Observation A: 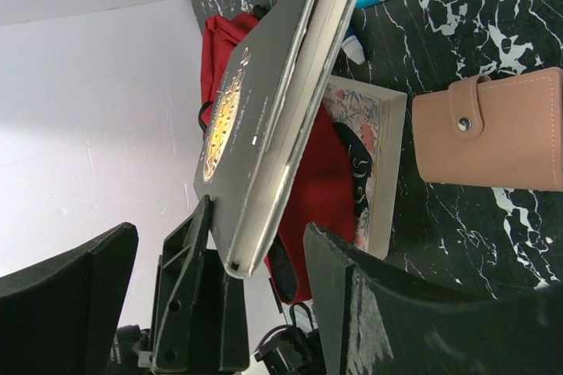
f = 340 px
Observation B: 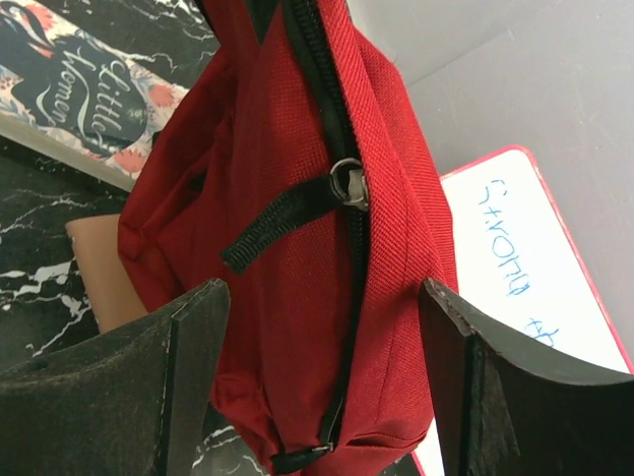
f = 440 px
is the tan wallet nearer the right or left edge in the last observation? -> left
